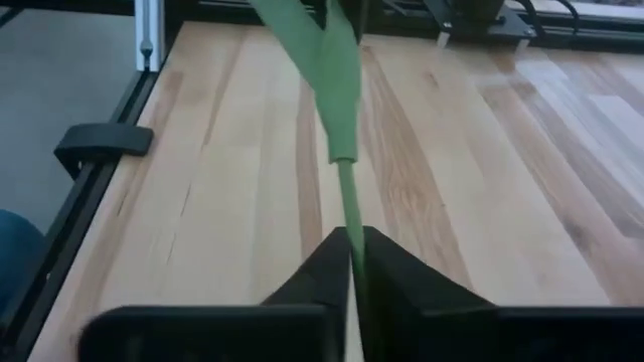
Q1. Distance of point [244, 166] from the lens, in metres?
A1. Point [244, 166] sits about 0.240 m away.

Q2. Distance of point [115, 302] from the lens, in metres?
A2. Point [115, 302] sits about 0.170 m away.

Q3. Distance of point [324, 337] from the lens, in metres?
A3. Point [324, 337] sits about 0.036 m away.

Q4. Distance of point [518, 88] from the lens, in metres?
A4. Point [518, 88] sits about 0.357 m away.

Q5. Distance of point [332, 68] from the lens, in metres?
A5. Point [332, 68] sits about 0.125 m away.

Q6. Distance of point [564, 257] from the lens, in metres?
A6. Point [564, 257] sits about 0.219 m away.

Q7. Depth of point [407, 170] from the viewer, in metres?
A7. Its depth is about 0.256 m.

